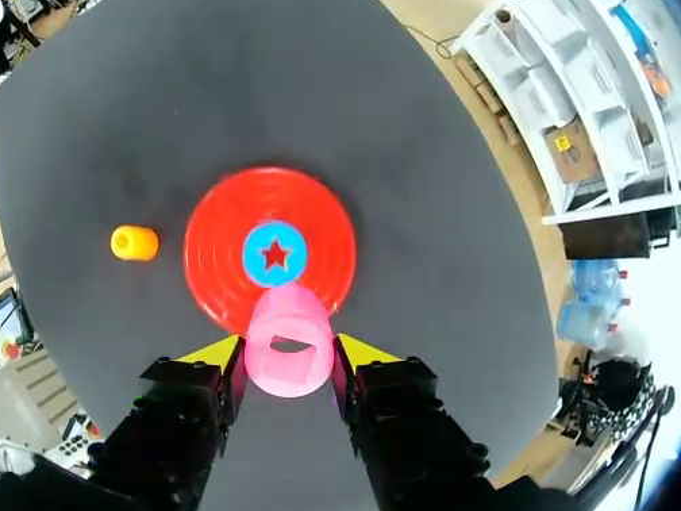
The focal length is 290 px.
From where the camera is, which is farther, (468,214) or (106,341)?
(468,214)

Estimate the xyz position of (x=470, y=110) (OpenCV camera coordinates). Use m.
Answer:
(0.678, -0.699, 1.188)

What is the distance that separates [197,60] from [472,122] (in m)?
0.378

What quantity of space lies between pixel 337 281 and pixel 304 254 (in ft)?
0.364

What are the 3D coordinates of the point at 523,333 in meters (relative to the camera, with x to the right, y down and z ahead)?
(0.299, 0.128, 0.381)

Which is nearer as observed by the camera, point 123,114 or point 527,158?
point 123,114

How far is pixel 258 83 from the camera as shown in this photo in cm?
27.5

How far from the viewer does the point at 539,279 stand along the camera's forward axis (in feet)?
1.277

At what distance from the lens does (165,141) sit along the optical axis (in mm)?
250

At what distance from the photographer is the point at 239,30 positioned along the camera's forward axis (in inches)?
10.45

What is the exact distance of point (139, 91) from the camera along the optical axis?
23.6 centimetres

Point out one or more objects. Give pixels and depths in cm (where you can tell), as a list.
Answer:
- orange cylinder (135, 244): 20.2 cm
- blue cylinder (276, 254)
- pink cylinder (289, 344)

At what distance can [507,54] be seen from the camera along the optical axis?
94.3cm

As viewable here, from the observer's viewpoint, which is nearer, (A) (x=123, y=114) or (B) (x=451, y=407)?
(A) (x=123, y=114)

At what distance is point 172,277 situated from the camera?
0.255 m

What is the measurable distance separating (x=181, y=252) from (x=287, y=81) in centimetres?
22.6

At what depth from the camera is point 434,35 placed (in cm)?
115.1

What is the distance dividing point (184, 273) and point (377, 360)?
9.37 inches
